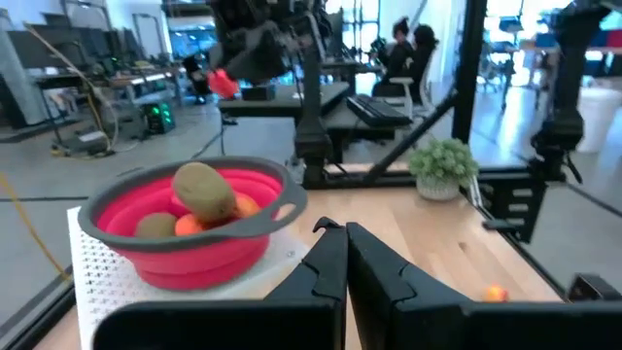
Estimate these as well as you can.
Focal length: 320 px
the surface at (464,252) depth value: 0.55 metres
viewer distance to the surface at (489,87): 5.19 metres
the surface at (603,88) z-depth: 3.11 metres
